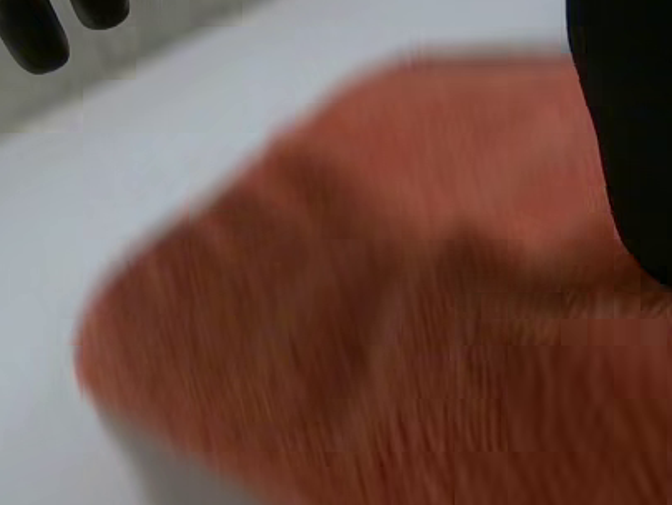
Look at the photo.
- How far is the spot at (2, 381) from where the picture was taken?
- Approx. 26.5 centimeters.
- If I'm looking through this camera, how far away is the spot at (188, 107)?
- Approx. 46.2 centimeters.
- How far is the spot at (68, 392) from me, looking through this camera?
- Approx. 24.8 centimeters.
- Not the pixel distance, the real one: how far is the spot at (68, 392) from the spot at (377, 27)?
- Approx. 33.3 centimeters.
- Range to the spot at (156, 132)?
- Approx. 44.2 centimeters.
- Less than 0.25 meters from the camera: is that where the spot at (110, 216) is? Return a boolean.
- False
